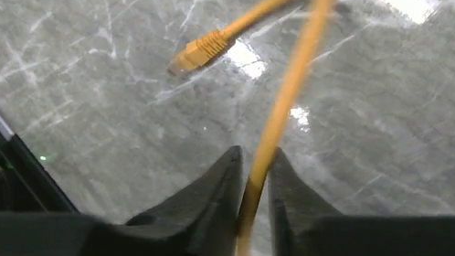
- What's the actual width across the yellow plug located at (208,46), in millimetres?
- about 16 millimetres
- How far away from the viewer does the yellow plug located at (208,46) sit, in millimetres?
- about 214 millimetres
